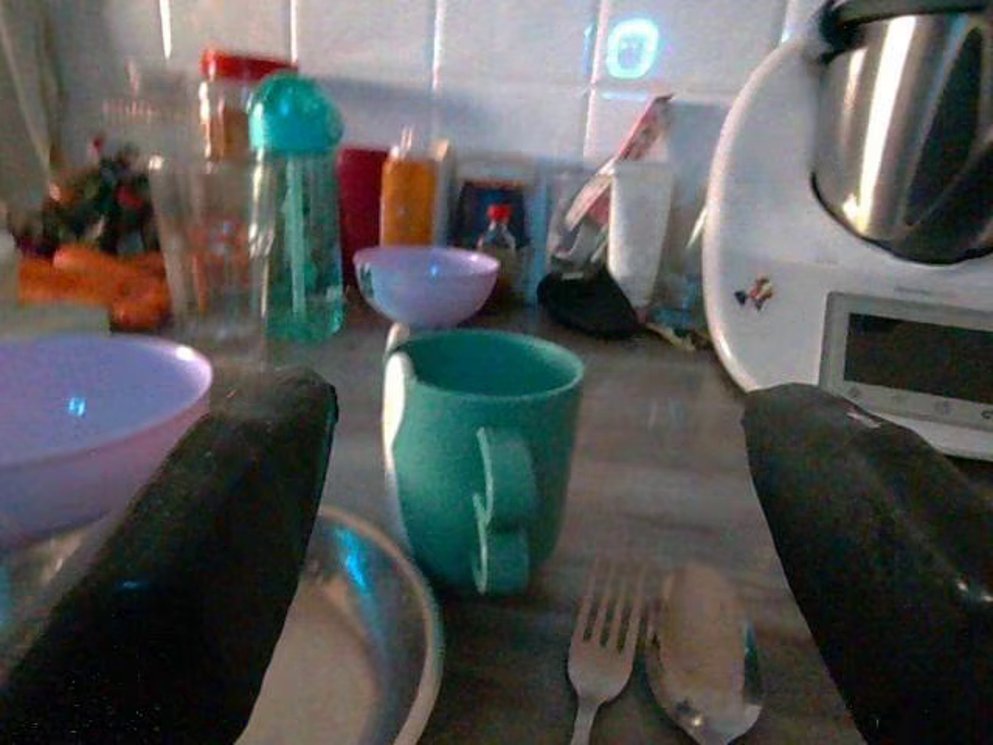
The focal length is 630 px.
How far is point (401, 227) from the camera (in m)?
0.667
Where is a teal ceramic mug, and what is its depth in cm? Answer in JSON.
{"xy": [481, 404], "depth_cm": 21.1}
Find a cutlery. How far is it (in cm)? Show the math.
Position in the image: (601, 652)
Endpoints: (569, 648), (632, 661)
Span in pixels = √((632 − 569)² + (661 − 648)²) = 64 px
Actual span ≈ 2.2 cm
Distance from the camera = focal length × actual span / span in pixels = 630 × 2.2 / 64 = 21.7 cm
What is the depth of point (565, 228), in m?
0.664
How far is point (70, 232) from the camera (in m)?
0.668
